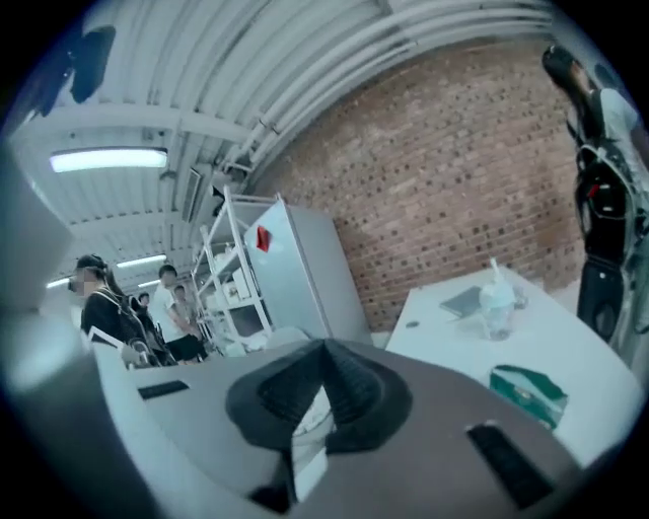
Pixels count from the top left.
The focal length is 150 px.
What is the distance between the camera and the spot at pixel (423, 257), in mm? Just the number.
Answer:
1037
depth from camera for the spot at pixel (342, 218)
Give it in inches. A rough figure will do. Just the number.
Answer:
54
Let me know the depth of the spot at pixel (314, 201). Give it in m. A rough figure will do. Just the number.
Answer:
1.49
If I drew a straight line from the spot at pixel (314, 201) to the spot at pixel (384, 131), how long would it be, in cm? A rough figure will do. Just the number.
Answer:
90
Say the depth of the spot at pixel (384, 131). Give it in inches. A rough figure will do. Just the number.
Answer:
39
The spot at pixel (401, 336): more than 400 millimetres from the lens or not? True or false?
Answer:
true
